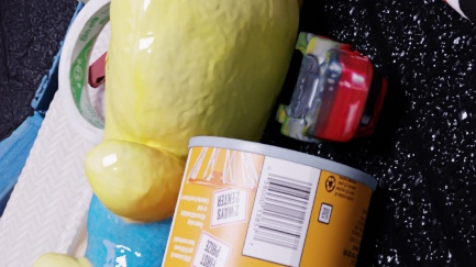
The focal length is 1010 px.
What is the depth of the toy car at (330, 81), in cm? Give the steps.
Endpoints: (339, 41), (310, 142)
Actual span ≈ 4.4 cm
Apparent span = √((339 - 310)² + (142 - 41)²) = 105 px
Depth = focal length × actual span / apparent span = 1010 × 4.4 / 105 = 42.3 cm
